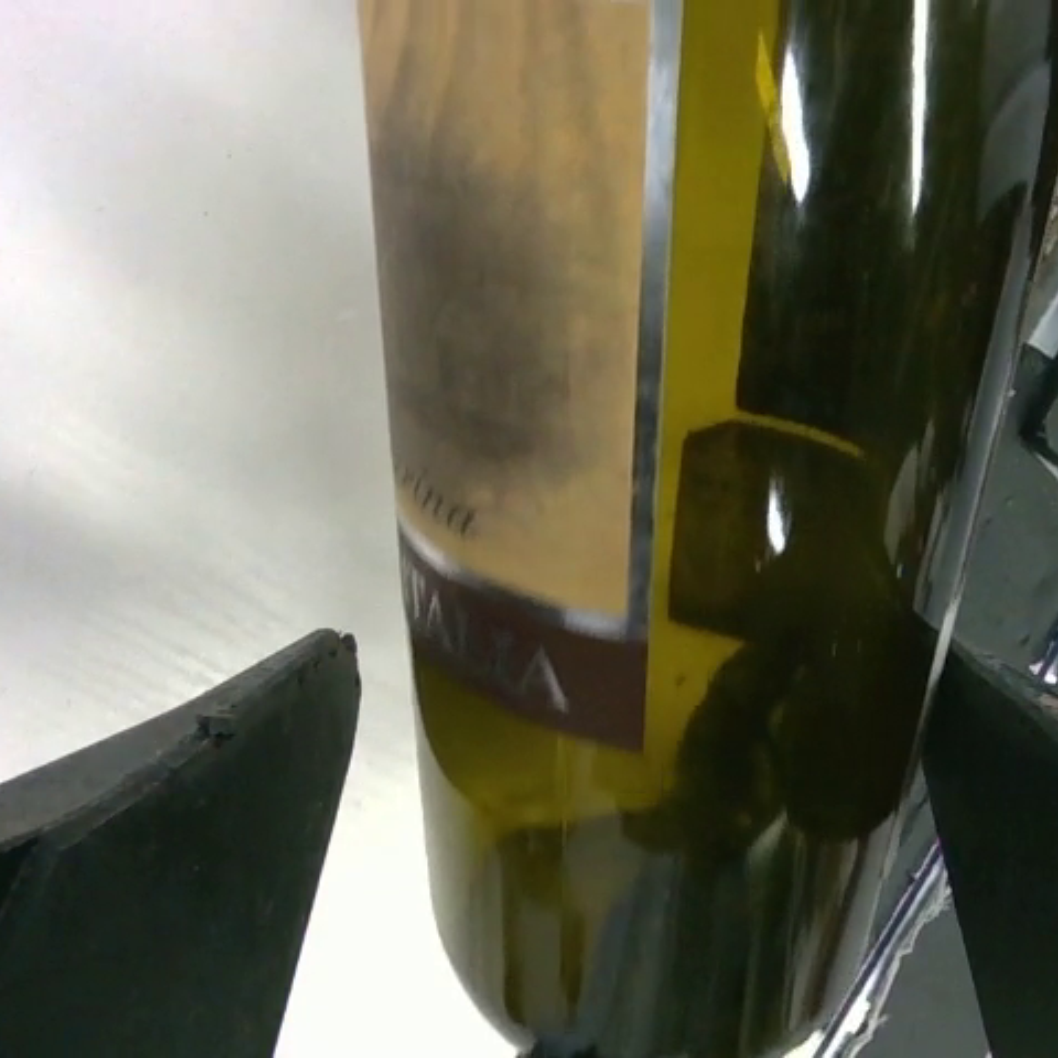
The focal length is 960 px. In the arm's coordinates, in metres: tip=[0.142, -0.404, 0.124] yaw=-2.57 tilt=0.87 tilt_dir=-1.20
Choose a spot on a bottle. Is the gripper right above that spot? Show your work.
Bottle: at (715, 188)
Where the gripper would land: (631, 651)
Gap right in the picture ≈ -0.009 m (measured parallel to the ground, though from here the point appears right of the landing spot)
Gap up in the picture ≈ 0.049 m
Picture right, in the arm's axes = (cos(yaw), sin(yaw)) = (cos(-2.57), sin(-2.57)) = (-0.841, -0.541)
Picture up, in the arm's axes = (-sin(yaw), cos(yaw)) = (0.541, -0.841)
Move = gap right × picture right + gap up × picture up = -0.009 × (-0.841, -0.541) + 0.049 × (0.541, -0.841) = (0.034, -0.036) m
Goal = tip + move = (0.142, -0.404) + (0.034, -0.036) = (0.176, -0.440) m
Distance to move = √(0.034² + (-0.036)²) = 0.050 m
Lined up (within 0.02 m)? 0.050 ≥ 0.02, so no
